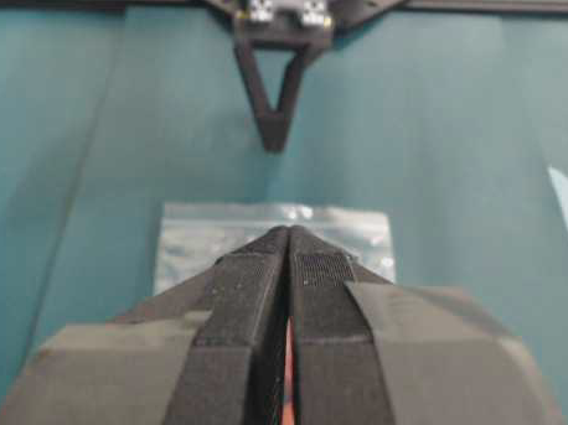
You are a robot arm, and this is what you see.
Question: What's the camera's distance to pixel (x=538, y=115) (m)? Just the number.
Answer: 0.575

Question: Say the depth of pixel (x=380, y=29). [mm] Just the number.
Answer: 660

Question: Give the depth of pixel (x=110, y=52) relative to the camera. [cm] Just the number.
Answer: 63.2

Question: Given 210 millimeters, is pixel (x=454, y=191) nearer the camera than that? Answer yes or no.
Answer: no

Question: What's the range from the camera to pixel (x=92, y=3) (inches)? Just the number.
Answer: 26.8

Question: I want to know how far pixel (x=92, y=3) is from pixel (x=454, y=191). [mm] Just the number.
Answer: 363

